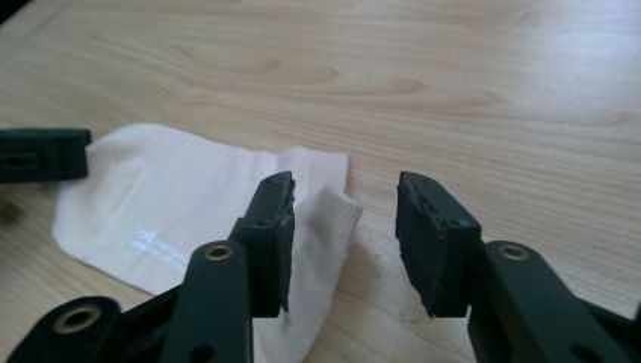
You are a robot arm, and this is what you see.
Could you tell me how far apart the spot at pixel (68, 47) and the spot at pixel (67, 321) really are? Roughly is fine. I'd say 34 cm.
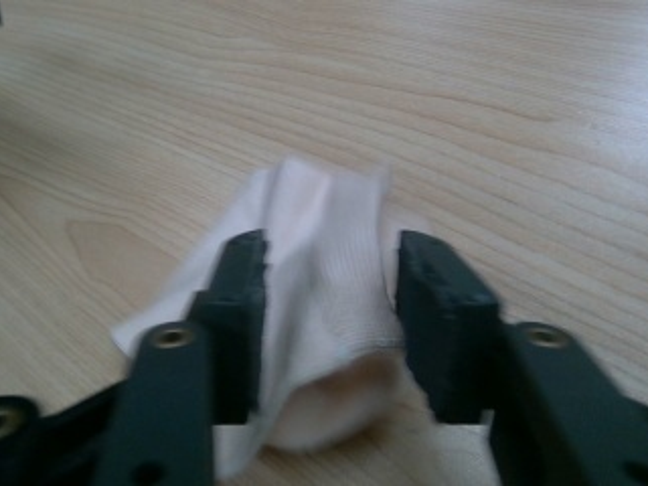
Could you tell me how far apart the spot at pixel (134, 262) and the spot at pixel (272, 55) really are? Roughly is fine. I'd say 12 cm.
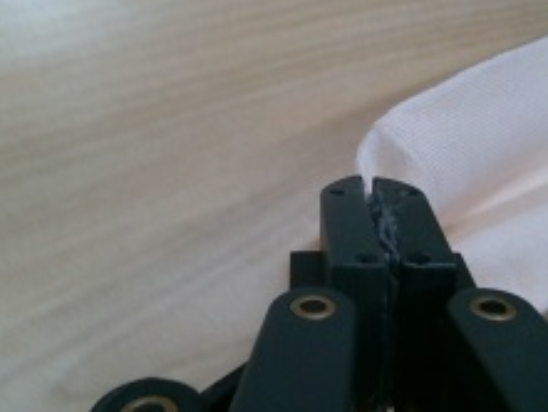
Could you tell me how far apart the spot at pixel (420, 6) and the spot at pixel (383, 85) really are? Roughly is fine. I'd say 5 cm.
